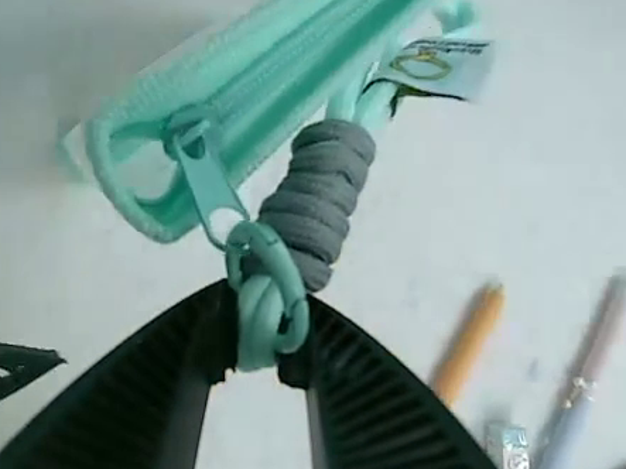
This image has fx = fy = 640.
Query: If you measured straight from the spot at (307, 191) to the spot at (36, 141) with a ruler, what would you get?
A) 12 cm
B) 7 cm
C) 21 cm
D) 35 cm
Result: C) 21 cm
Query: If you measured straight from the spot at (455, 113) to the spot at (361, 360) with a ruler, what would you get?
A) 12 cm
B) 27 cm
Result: B) 27 cm
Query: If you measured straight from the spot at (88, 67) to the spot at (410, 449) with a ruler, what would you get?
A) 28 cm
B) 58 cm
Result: A) 28 cm
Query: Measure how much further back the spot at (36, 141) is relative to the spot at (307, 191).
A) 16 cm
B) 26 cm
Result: A) 16 cm
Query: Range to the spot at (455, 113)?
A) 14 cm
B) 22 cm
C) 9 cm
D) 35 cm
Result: D) 35 cm
